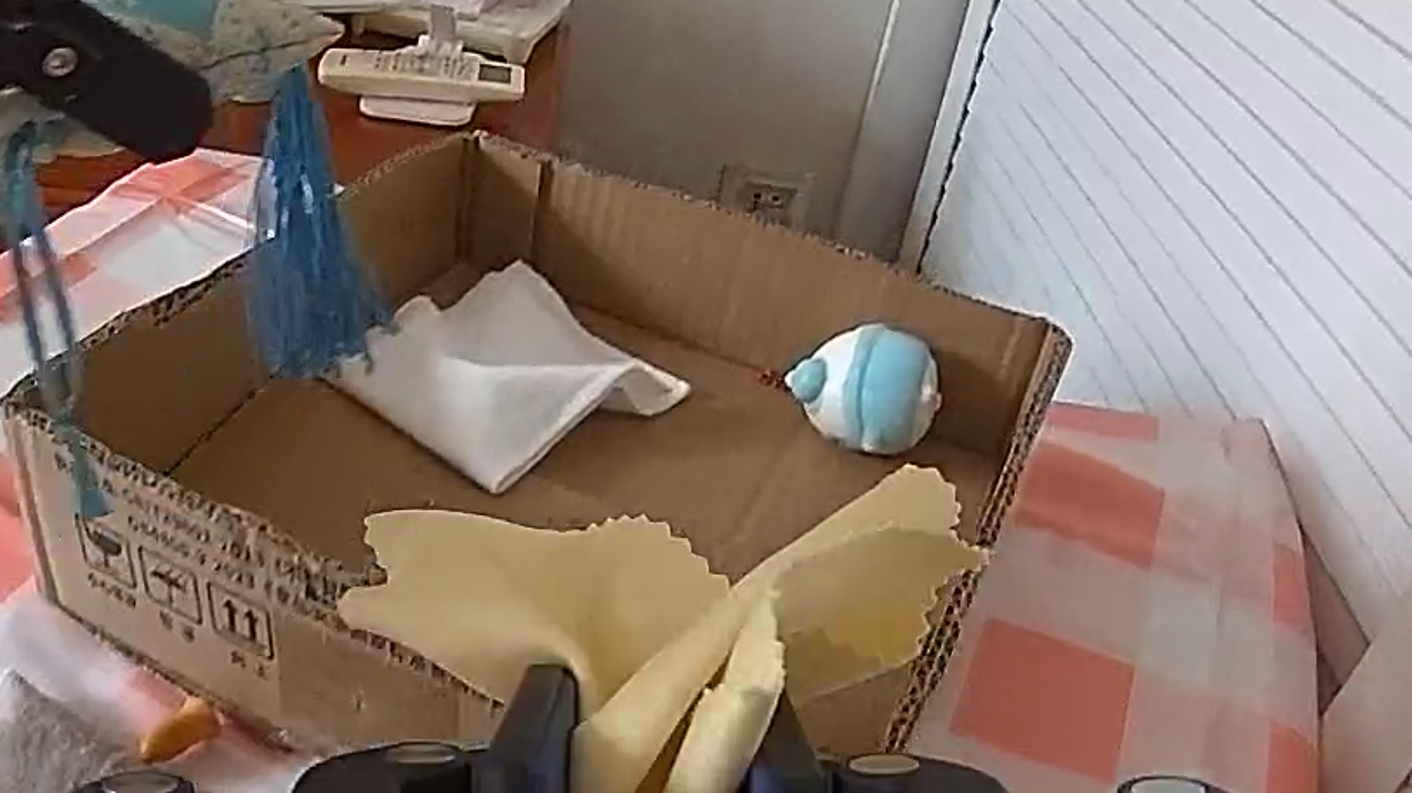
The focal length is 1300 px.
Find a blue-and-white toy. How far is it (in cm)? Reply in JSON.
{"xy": [867, 391], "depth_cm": 44.9}
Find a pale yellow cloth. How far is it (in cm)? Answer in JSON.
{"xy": [596, 602], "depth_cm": 13.9}
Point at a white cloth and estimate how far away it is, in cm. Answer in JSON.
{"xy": [501, 375], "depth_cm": 43.4}
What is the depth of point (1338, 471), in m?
0.497
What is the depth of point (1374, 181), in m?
0.488
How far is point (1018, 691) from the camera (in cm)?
40.1
